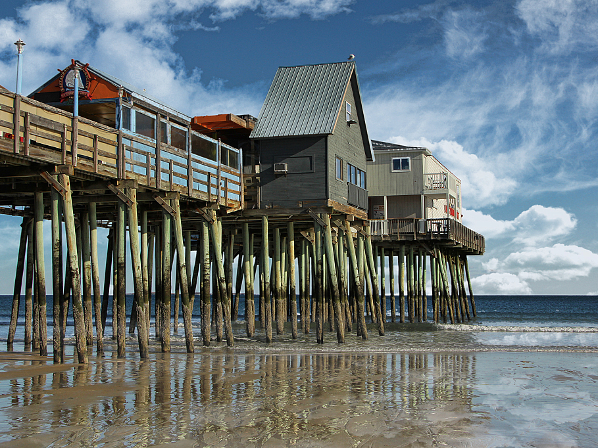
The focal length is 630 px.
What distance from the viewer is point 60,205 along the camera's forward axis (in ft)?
49.3

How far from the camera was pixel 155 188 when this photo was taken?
56.2 feet

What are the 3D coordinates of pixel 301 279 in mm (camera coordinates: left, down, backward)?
(-131, 2706, -30704)

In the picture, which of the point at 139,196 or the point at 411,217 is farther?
the point at 411,217

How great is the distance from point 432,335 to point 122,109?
57.0 feet

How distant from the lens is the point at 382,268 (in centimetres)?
3609

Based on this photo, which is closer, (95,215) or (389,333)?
(95,215)

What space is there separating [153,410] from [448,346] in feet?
48.7

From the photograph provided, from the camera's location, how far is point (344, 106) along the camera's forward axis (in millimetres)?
24758

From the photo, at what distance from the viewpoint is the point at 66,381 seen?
12504 millimetres

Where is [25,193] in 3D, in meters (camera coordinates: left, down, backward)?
(6.72, -0.75, -15.61)

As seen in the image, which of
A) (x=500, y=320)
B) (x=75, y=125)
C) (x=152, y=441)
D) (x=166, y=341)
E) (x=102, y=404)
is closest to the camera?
(x=152, y=441)

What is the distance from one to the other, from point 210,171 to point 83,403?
10.6m

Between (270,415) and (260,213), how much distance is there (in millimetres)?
12598

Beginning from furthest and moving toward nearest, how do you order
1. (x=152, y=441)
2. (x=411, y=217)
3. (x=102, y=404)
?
1. (x=411, y=217)
2. (x=102, y=404)
3. (x=152, y=441)

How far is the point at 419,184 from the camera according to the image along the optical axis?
35.2 m

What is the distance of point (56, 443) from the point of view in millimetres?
8068

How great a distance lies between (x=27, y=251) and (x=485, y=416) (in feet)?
47.7

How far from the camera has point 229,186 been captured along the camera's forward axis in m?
21.3

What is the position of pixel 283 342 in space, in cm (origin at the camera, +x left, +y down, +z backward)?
(55, 435, -2314)

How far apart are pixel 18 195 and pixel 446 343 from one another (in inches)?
626

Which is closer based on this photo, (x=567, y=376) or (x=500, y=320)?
(x=567, y=376)

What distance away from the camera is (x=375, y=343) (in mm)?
22807
